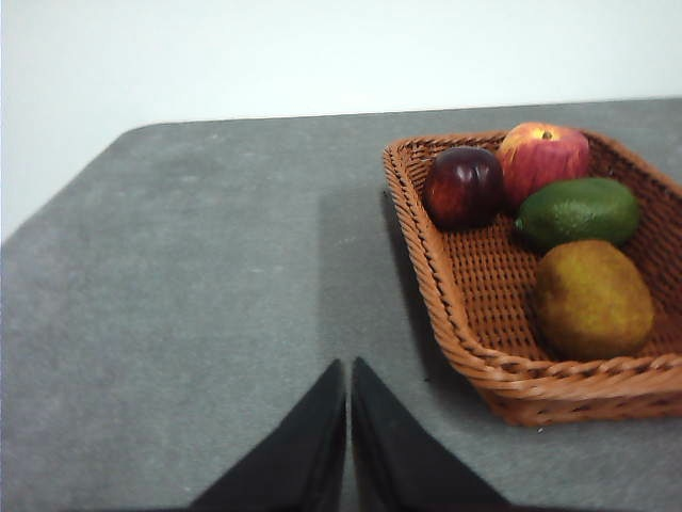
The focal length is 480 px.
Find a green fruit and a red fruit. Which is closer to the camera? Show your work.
Green fruit: pixel (579, 210), depth ≈ 32.6 cm
Red fruit: pixel (544, 155), depth ≈ 36.3 cm
Compare the depths: 32.6 < 36.3
Answer: green fruit
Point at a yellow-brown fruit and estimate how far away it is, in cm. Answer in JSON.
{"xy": [593, 299], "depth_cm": 24.9}
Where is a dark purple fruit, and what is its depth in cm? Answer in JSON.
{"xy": [464, 187], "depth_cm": 36.0}
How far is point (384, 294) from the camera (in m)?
0.34
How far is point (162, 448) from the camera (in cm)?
24.0
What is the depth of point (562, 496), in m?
0.21
